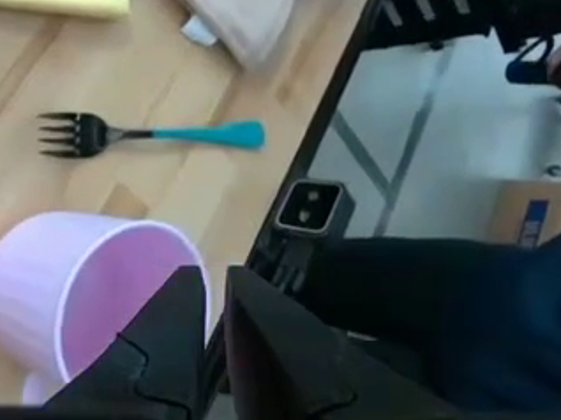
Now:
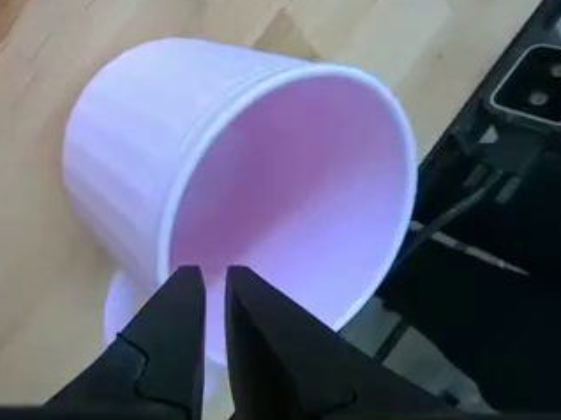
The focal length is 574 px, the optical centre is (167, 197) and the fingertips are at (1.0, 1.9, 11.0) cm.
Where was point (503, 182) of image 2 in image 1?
[295, 276]
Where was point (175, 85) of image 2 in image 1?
[51, 241]
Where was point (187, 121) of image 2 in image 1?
[63, 265]
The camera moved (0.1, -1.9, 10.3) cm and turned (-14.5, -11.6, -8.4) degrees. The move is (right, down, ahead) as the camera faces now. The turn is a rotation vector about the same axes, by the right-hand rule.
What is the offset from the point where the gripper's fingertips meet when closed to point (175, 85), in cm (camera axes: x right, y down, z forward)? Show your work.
Same point in image 1: (51, 241)
Lens distortion: small
Corrected for the turn = (51, 241) rotated by (14.5, 11.6, 8.4) degrees = (174, 86)
Parallax in x = 174 - 175 = -1 px, too small to triangulate
Depth: about 15.8 cm
Right of the camera = (x - centre x) * depth / focal length = (175 - 167) * 15.8 / 574 = 0.2 cm
Down from the camera = (y - centre y) * depth / focal length = (85 - 197) * 15.8 / 574 = -3.1 cm
Offset = (right, down, depth) - fingertips = (0.2, -3.1, 15.8) - (1.0, 1.9, 11.0) = (-0.8, -5.0, 4.8) cm
Between the fingers? no
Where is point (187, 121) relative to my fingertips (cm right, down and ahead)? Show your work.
Same point in image 1: (63, 265)
Lens distortion: small, but the parallax is too slight for a reliable depth
Depth: about 13.9 cm
Right of the camera = (x - centre x) * depth / focal length = (187 - 167) * 13.9 / 574 = 0.5 cm
Down from the camera = (y - centre y) * depth / focal length = (121 - 197) * 13.9 / 574 = -1.8 cm
Offset = (right, down, depth) - fingertips = (0.5, -1.8, 13.9) - (1.0, 1.9, 11.0) = (-0.5, -3.7, 2.9) cm
Between the fingers? no
